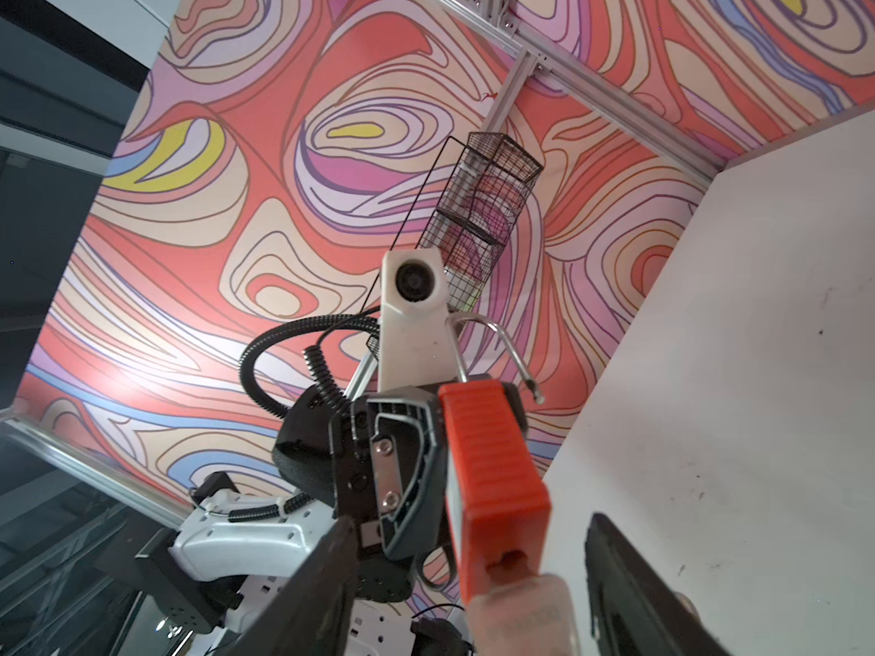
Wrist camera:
### Where's the blurred key relative to the claw, left or right?
right

### Gripper-to-padlock alignment offset, please.
0.008 meters to the right, 0.016 meters up

### fingertips to the padlock, forward component along the gripper's pointing direction only?
0.007 meters

